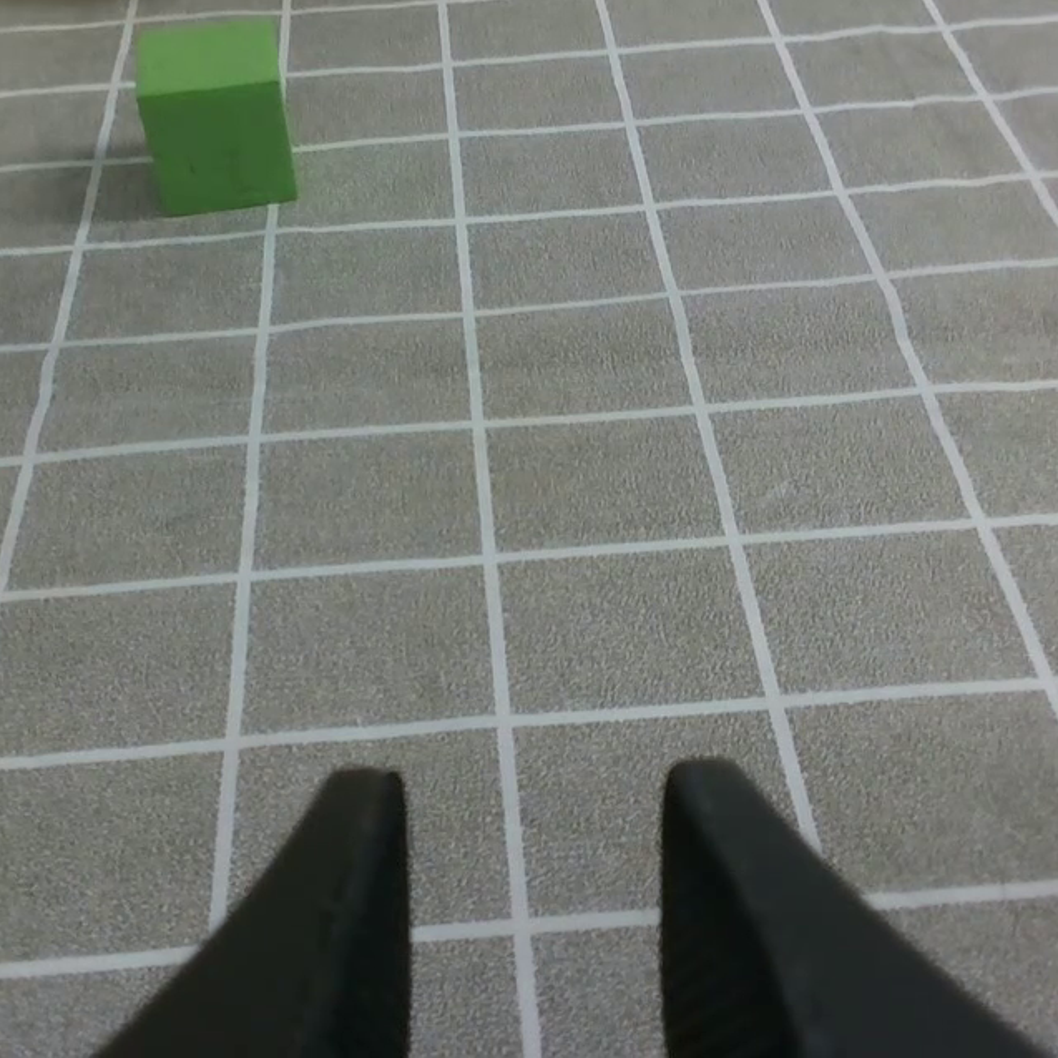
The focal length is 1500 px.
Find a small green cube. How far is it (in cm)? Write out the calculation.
Location: (205, 67)
Edges: (201, 25), (225, 210)
Size in pixels = sqrt((225 - 201)^2 + (210 - 25)^2) = 187 px
True size ≈ 4.4 cm
Distance from the camera = focal length * true size / size in pixels = 1500 * 4.4 / 187 = 35.3 cm
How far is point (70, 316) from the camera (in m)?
0.347
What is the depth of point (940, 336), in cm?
32.4
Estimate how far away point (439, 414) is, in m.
0.316
